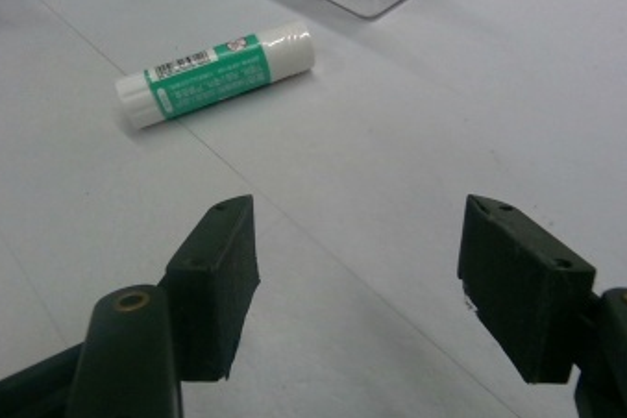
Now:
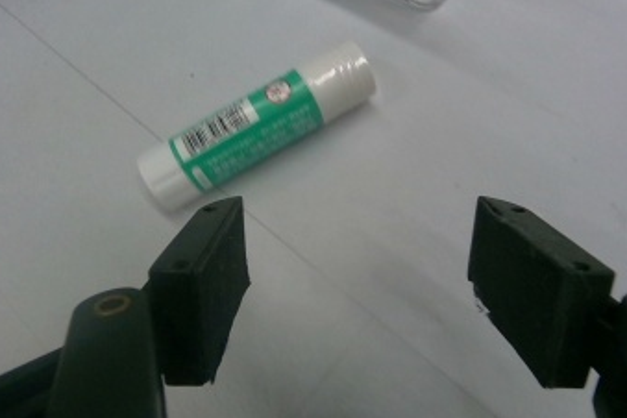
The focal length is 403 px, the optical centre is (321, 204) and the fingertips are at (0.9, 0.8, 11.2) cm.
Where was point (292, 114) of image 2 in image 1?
[245, 61]
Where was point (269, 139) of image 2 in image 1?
[224, 78]
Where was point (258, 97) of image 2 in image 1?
[220, 47]
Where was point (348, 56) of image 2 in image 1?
[296, 30]
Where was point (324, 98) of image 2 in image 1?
[273, 58]
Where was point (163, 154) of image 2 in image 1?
[136, 76]
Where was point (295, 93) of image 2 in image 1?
[249, 47]
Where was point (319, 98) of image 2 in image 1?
[269, 57]
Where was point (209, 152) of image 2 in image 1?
[174, 78]
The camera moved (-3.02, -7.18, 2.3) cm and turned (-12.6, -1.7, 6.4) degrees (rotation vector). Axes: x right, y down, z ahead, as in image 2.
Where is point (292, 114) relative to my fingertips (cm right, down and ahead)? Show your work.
In image 1: (245, 61)
Lens distortion: small
Without the rotation = (245, 61) rotated by (12.6, 1.7, -6.4) degrees = (227, -37)
Disparity in y = -37 − 114 = -151 px
Pixels from centre = -37 − 204 = -241 px
Depth = (focal length × move down − pixels from centre × move ahead) ÷ disparity = (403 × (-7.18) − (-241) × 2.3) ÷ (-151) = (-2893.54 − (-554.3)) ÷ (-151) = -2339.24 ÷ (-151) = 15.5 cm
Right of the camera = (x − centre x) × depth ÷ focal length = (292 − 321) × 15.5 ÷ 403 = -1.1 cm
Down from the camera = (y − centre y) × depth ÷ focal length = (114 − 204) × 15.5 ÷ 403 = -3.5 cm
Offset = (right, down, depth) − fingertips = (-1.1, -3.5, 15.5) − (0.9, 0.8, 11.2) = (-2.0, -4.3, 4.3) cm
If I closed now, would that point be between the fingertips? no
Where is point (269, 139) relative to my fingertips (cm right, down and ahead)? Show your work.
In image 1: (224, 78)
Lens distortion: small
Without the rotation = (224, 78) rotated by (12.6, 1.7, -6.4) degrees = (208, -14)
Disparity in y = -14 − 139 = -153 px
Pixels from centre = -14 − 204 = -218 px
Depth = (focal length × move down − pixels from centre × move ahead) ÷ disparity = (403 × (-7.18) − (-218) × 2.3) ÷ (-153) = (-2893.54 − (-501.4)) ÷ (-153) = -2392.14 ÷ (-153) = 15.6 cm
Right of the camera = (x − centre x) × depth ÷ focal length = (269 − 321) × 15.6 ÷ 403 = -2.0 cm
Down from the camera = (y − centre y) × depth ÷ focal length = (139 − 204) × 15.6 ÷ 403 = -2.5 cm
Offset = (right, down, depth) − fingertips = (-2.0, -2.5, 15.6) − (0.9, 0.8, 11.2) = (-2.9, -3.3, 4.4) cm
If I closed now, would that point be between the fingertips? no
